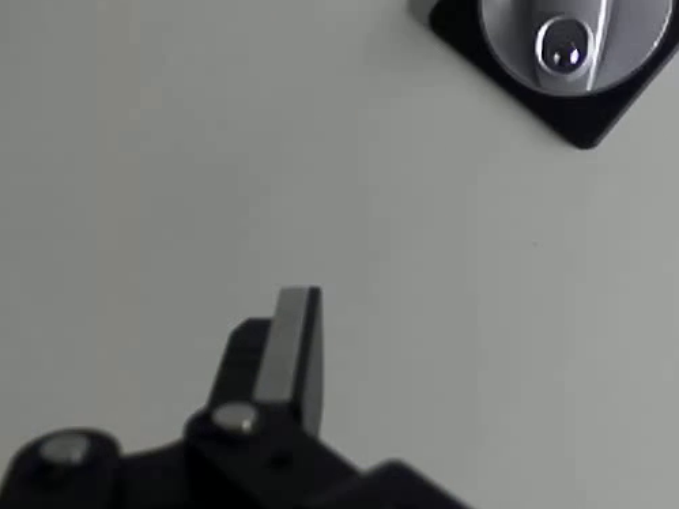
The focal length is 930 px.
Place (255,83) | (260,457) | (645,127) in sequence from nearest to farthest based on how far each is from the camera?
1. (260,457)
2. (645,127)
3. (255,83)

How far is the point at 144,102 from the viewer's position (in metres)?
0.452

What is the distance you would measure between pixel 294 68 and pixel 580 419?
201mm

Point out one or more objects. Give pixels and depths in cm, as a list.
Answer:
- smooth grey cabinet door (75, 127): 46.6 cm
- square black plate (587, 120): 38.1 cm

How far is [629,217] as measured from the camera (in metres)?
0.381

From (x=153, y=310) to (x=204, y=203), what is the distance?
2.36 inches

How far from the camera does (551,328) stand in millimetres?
397

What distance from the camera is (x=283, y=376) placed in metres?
0.127

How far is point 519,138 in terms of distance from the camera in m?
0.394

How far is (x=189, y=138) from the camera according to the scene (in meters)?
0.446

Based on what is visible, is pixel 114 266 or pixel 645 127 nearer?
pixel 645 127

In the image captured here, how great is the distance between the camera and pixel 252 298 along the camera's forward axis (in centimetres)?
44.2

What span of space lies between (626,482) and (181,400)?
21.0 cm

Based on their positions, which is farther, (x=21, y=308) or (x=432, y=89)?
(x=21, y=308)

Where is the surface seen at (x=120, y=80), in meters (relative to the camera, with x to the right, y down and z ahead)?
(-0.106, -0.085, 0.455)

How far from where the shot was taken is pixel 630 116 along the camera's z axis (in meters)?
0.377

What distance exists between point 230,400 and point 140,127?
1.152ft

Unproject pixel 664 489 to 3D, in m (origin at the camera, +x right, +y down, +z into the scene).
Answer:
(0.135, 0.097, 0.385)
